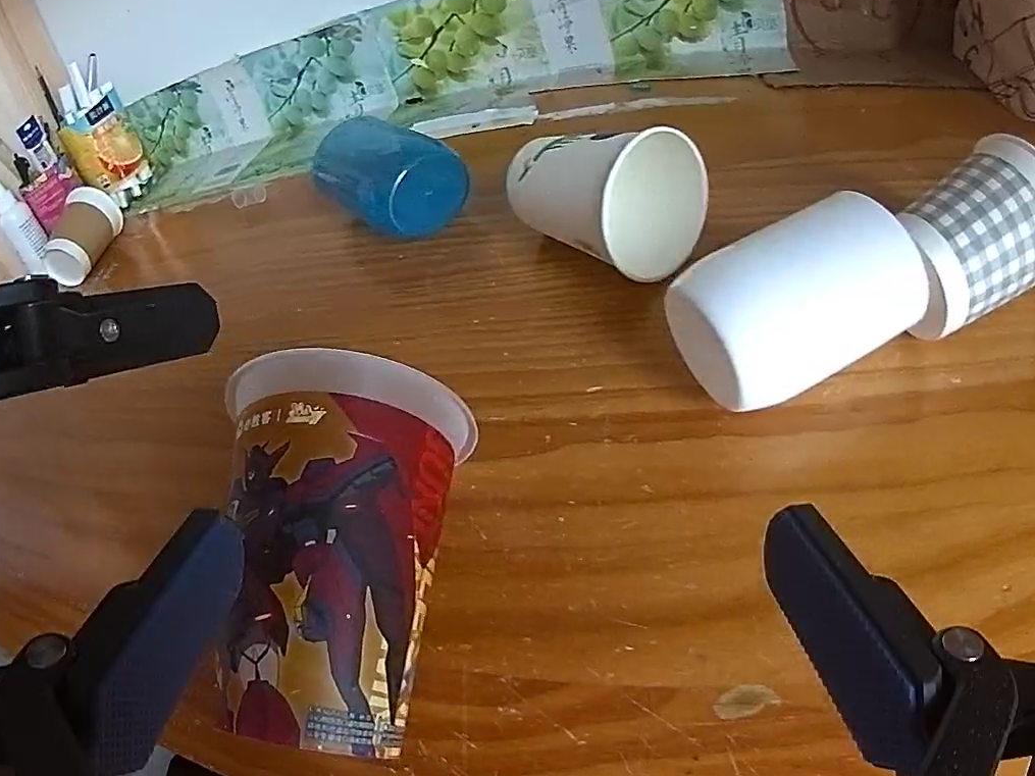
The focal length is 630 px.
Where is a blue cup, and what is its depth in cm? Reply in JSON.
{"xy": [403, 182], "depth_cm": 34.8}
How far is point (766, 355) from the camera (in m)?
0.197
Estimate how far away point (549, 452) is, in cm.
24.3
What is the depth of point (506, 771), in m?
0.155
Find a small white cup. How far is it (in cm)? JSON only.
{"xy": [624, 201], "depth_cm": 26.8}
